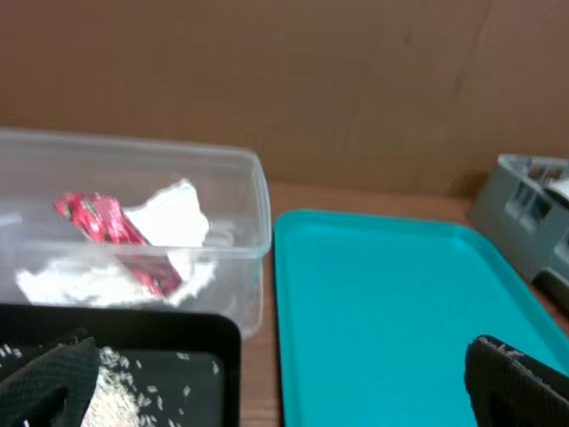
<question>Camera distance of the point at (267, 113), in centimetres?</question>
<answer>55.8 centimetres</answer>
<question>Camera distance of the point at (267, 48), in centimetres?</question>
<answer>50.8 centimetres</answer>
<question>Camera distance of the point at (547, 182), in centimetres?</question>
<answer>60.9 centimetres</answer>
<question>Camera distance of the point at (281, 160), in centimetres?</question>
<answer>60.2 centimetres</answer>
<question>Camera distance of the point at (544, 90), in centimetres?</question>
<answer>57.4 centimetres</answer>
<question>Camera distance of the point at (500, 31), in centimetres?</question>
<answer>52.1 centimetres</answer>
